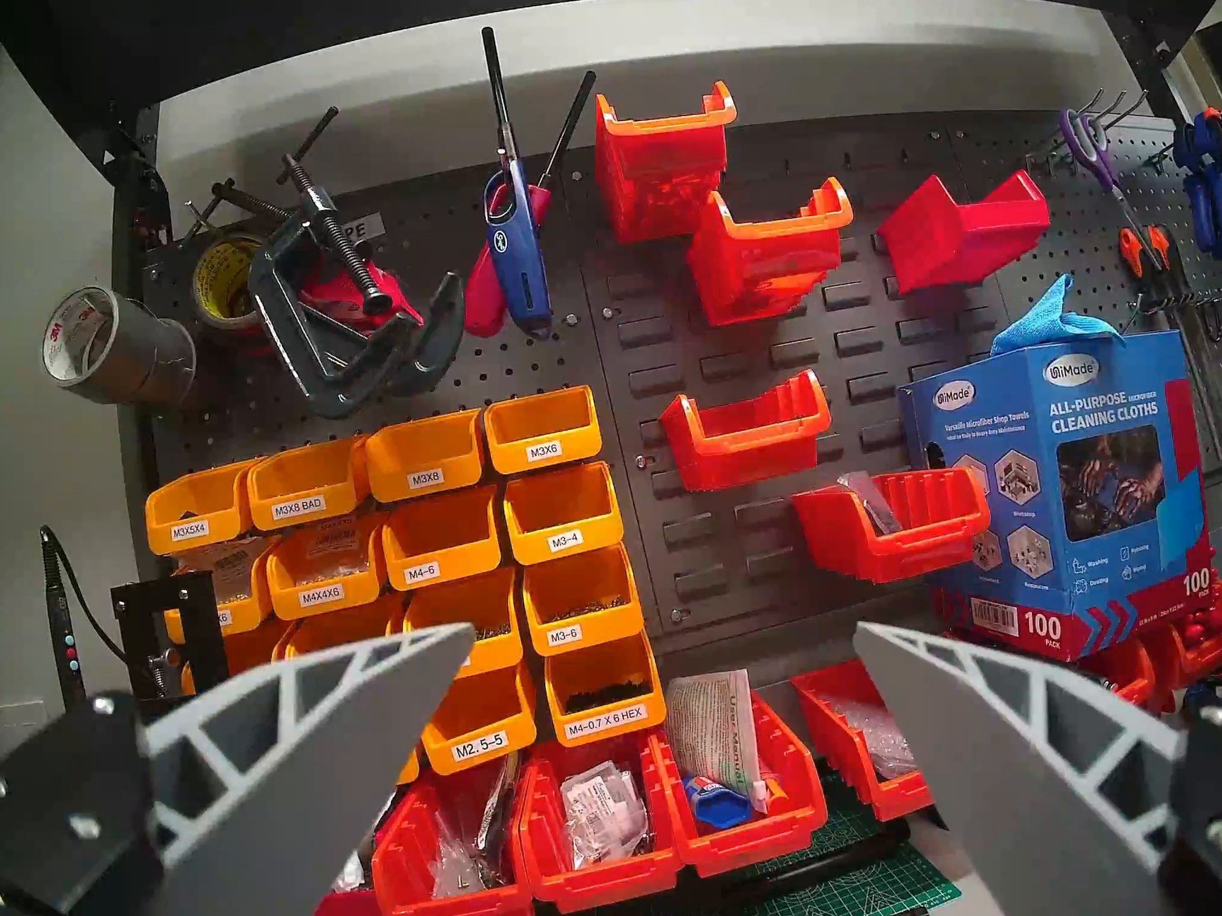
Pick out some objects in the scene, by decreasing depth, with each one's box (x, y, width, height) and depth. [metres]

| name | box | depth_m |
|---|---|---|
| yellow plastic bin | [485, 385, 117, 90] | 0.547 |
| red plastic bin | [878, 171, 172, 122] | 0.532 |
| yellow plastic bin | [504, 462, 119, 104] | 0.511 |
| yellow plastic bin | [545, 631, 121, 116] | 0.504 |
| yellow plastic bin | [522, 545, 122, 111] | 0.503 |
| yellow plastic bin | [145, 460, 113, 95] | 0.501 |
| yellow plastic bin | [248, 438, 121, 93] | 0.492 |
| yellow plastic bin | [383, 484, 119, 106] | 0.488 |
| yellow plastic bin | [404, 566, 120, 112] | 0.488 |
| yellow plastic bin | [366, 410, 117, 92] | 0.483 |
| red plastic bin | [792, 468, 198, 115] | 0.473 |
| yellow plastic bin | [422, 663, 114, 112] | 0.465 |
| red plastic bin | [596, 81, 140, 162] | 0.462 |
| red plastic bin | [687, 177, 166, 149] | 0.452 |
| red plastic bin | [660, 370, 170, 122] | 0.420 |
| red plastic bin | [792, 659, 142, 163] | 0.418 |
| blue cleaning cloths box | [898, 332, 315, 328] | 0.408 |
| red plastic bin | [514, 730, 169, 183] | 0.397 |

